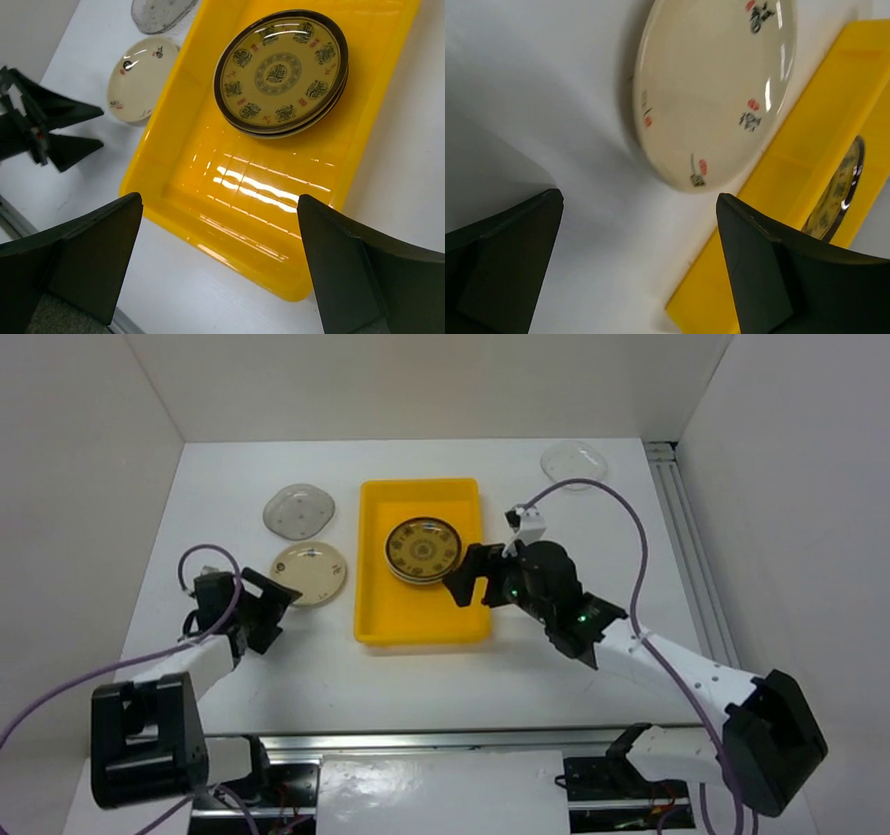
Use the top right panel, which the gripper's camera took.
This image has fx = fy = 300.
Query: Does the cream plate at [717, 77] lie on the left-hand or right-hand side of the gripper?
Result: right
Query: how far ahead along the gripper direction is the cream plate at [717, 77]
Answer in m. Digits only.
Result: 0.089
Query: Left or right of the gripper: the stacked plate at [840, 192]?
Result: right
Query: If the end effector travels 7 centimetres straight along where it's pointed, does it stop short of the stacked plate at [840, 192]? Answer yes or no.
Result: Yes
